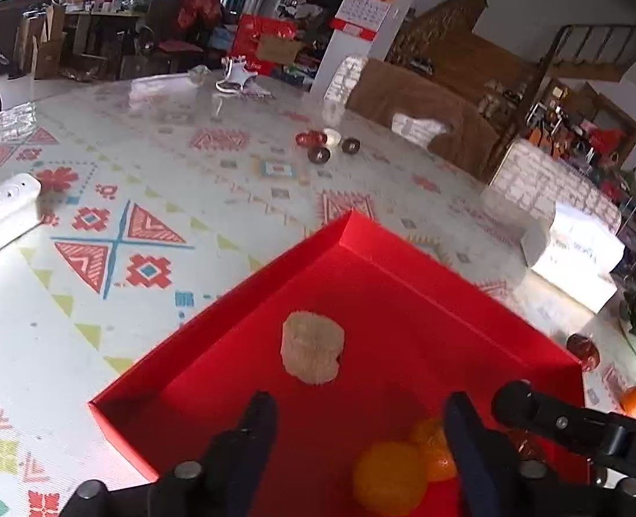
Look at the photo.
Q1. How far is the point at (81, 138) from where the picture was taken?
A1. around 13.1 in

Q2. Looking at this photo, what's the depth of the point at (196, 451)?
A2. around 5.4 in

Q3. Now find how far the point at (385, 91) is from the point at (81, 138).
A3. around 30.3 in

Q4. Of the point at (74, 205) and the point at (475, 43), which lies nearer to the camera?
A4. the point at (74, 205)

Q5. What's the camera depth reading for the point at (538, 98)?
A5. around 92.5 in

